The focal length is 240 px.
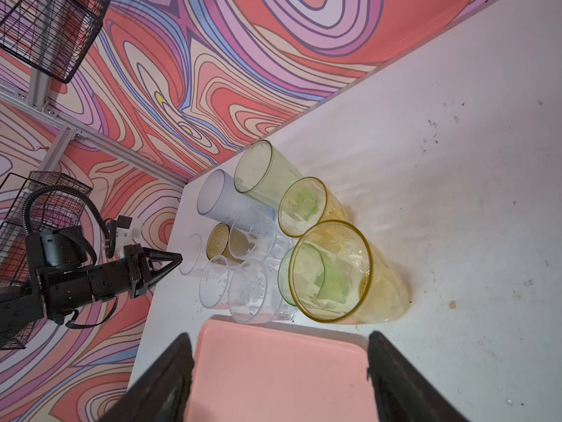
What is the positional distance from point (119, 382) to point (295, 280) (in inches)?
31.42

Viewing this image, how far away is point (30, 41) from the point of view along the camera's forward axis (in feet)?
1.412

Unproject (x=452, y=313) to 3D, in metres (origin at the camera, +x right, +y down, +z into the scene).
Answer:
(0.178, 0.099, 0.250)

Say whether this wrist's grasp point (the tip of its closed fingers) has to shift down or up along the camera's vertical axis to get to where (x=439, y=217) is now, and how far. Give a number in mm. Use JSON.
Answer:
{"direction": "up", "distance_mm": 42}

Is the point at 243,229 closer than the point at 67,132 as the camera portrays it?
Yes

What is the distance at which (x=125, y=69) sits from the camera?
0.552 meters

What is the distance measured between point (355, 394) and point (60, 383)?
777 millimetres

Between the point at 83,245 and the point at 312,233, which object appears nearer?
the point at 312,233

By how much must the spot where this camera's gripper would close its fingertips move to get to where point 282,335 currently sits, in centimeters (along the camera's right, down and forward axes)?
(0.4, 13.3, 27.8)

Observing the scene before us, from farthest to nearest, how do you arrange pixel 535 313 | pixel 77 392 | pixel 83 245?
pixel 77 392 → pixel 83 245 → pixel 535 313

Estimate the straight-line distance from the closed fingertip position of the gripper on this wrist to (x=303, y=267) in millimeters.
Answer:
150

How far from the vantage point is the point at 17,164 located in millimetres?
614

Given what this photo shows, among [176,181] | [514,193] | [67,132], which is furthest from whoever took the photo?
[176,181]

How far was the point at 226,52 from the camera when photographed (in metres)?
0.491

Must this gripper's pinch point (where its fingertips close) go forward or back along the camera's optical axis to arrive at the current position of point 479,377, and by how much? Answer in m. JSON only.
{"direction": "forward", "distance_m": 0.127}

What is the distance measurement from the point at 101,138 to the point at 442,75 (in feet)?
3.009

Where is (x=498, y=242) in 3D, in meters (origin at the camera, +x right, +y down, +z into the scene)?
(0.221, 0.030, 0.246)

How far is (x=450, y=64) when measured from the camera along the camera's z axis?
35.3 centimetres

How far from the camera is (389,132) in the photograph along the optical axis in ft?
1.245

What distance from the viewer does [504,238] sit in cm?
24.4

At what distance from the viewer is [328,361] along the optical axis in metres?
0.312

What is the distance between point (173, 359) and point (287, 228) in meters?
0.265

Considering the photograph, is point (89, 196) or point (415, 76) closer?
point (415, 76)

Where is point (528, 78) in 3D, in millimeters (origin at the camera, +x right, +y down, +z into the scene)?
(287, -143, 281)

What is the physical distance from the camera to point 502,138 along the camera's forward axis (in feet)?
0.908

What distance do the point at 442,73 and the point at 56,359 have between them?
1034 millimetres

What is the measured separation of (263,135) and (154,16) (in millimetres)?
329
